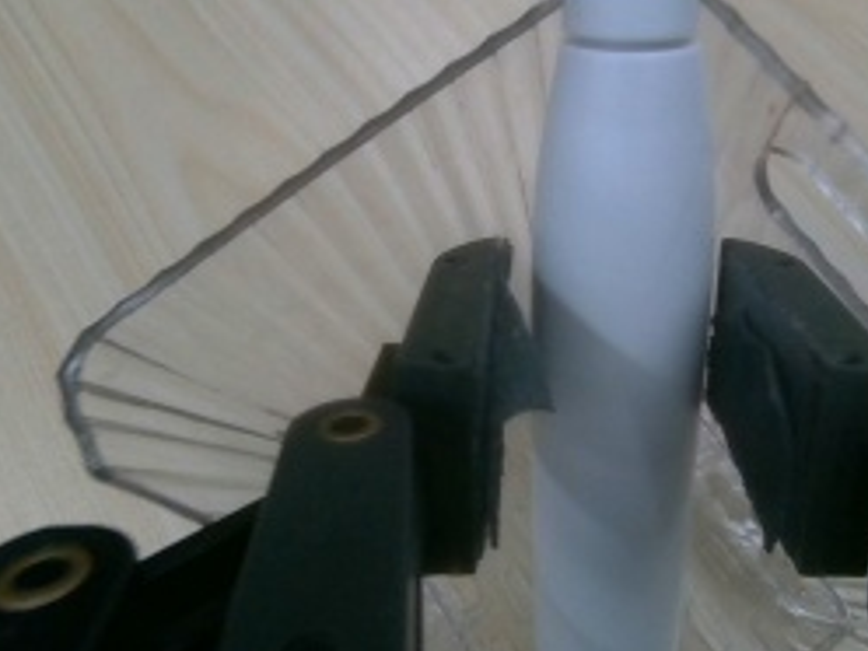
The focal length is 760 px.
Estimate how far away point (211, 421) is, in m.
0.19
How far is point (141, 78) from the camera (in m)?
0.23
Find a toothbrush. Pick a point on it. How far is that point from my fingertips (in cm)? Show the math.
Where the fingertips would meet: pixel (601, 292), depth ≈ 11.2 cm
Toothbrush: pixel (621, 222), depth ≈ 8.2 cm
Ahead = object depth - fingertip depth = 8.2 - 11.2 = -3.0 cm
Right of the fingertips ≈ 0.0 cm
Down from the fingertips ≈ -0.9 cm
Distance = sqrt(ahead^2 + right^2 + down^2) = sqrt((-3.0)^2 + 0.0^2 + (-0.9)^2) = 3.1 cm
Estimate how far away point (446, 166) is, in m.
0.21
